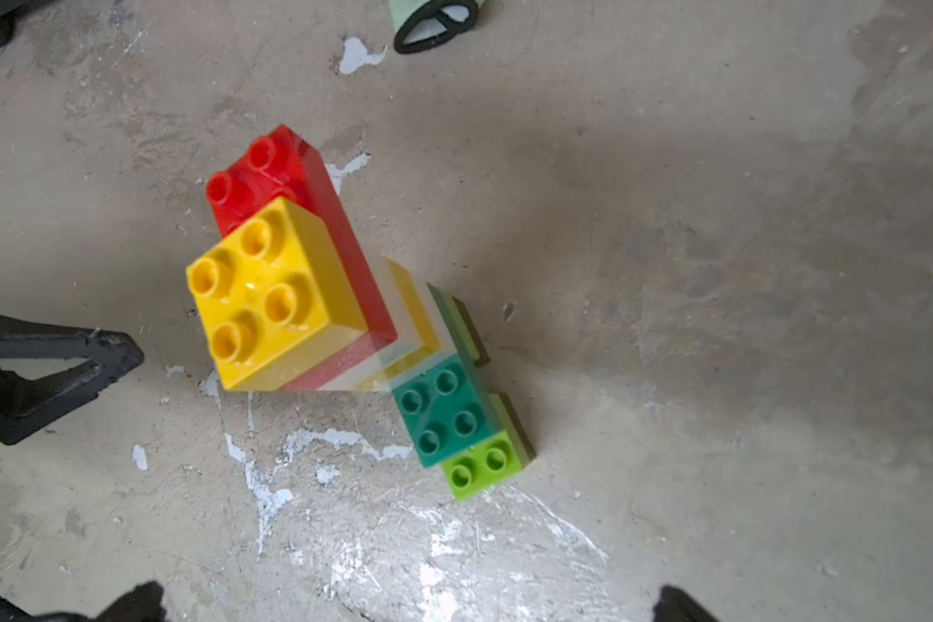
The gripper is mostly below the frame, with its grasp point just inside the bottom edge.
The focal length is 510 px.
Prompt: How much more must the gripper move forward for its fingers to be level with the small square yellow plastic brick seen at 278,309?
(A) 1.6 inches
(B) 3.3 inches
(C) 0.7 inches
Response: A

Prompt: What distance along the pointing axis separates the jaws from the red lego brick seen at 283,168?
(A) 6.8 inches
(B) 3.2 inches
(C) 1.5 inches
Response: B

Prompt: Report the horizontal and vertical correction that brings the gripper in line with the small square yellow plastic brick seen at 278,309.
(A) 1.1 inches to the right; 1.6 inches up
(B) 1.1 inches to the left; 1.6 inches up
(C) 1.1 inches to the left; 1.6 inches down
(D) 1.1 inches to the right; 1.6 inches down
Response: B

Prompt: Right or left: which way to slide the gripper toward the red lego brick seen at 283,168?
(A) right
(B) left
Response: B

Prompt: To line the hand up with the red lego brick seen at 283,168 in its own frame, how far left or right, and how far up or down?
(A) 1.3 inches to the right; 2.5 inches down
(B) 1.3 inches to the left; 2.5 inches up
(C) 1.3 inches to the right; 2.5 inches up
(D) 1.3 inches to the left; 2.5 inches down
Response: B

